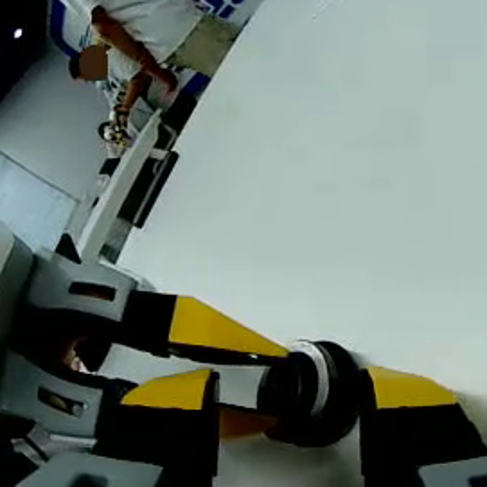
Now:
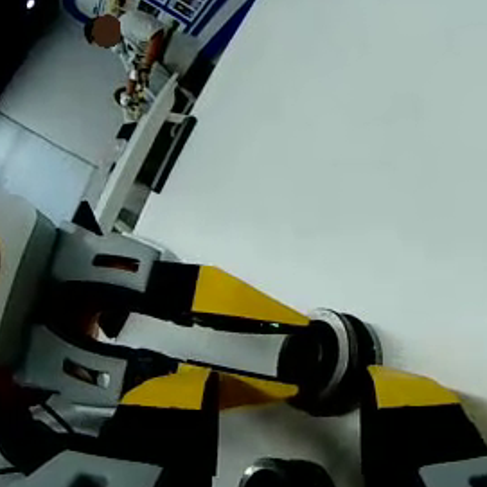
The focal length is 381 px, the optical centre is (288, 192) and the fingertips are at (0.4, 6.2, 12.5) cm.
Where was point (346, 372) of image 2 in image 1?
[325, 403]
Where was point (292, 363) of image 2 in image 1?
[271, 396]
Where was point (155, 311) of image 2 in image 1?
[132, 341]
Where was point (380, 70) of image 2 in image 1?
[357, 105]
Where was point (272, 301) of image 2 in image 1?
[250, 332]
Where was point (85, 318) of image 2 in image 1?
[61, 347]
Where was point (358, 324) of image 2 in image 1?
[338, 351]
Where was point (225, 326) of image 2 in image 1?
[202, 357]
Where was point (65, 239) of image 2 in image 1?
[41, 266]
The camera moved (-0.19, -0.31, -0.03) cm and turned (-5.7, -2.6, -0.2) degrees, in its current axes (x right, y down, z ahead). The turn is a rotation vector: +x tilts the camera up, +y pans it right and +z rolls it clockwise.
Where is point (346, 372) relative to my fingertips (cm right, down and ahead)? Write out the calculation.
Match in image 1: (325, 403)
Lens distortion: too large to triangulate
Estimated depth ≈ 12.2 cm
Right of the camera ≈ 2.0 cm
Down from the camera ≈ 6.3 cm
From the fingertips = (right, down, depth) − fingertips = (2.0, 6.3, 12.2) − (0.4, 6.2, 12.5) = (1.6, 0.1, -0.3) cm
If I closed now, would that point be between the fingertips? yes
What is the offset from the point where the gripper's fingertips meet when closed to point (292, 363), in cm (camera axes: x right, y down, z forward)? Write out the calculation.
Match in image 1: (271, 396)
Lens distortion: too large to triangulate
Estimated depth ≈ 13.7 cm
Right of the camera ≈ 0.1 cm
Down from the camera ≈ 6.6 cm
From the fingertips = (right, down, depth) − fingertips = (0.1, 6.6, 13.7) − (0.4, 6.2, 12.5) = (-0.3, 0.4, 1.2) cm
If I closed now, would that point be between the fingertips? maybe
